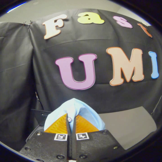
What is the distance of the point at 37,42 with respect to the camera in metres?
0.513

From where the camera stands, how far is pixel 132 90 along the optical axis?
489 mm

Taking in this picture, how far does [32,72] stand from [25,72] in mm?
82

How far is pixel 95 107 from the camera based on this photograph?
23.47 inches

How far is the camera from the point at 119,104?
544 millimetres

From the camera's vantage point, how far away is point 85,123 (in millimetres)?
94

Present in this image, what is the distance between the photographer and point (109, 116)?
0.500m

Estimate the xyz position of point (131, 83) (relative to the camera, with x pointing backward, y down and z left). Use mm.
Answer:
(-474, 19, -399)

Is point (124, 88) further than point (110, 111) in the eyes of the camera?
No

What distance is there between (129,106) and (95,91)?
14.76 inches

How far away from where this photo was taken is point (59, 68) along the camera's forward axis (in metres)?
0.556

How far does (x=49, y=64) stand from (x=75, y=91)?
338mm

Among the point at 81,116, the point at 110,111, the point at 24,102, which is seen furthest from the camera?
the point at 110,111

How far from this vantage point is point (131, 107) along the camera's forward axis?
52.4 cm

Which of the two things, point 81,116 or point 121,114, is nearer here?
point 81,116

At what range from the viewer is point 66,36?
0.459m

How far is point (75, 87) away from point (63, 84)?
0.346 feet

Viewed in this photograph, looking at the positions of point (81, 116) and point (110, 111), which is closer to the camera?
point (81, 116)

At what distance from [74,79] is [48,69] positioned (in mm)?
248

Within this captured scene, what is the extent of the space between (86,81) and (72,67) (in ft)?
0.521

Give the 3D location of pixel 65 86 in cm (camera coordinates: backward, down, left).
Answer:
(-59.6, 5.6, 12.6)

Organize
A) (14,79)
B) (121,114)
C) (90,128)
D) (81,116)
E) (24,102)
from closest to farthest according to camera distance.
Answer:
(90,128) < (81,116) < (14,79) < (24,102) < (121,114)

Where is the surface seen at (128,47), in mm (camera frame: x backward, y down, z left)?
(-402, -278, -353)
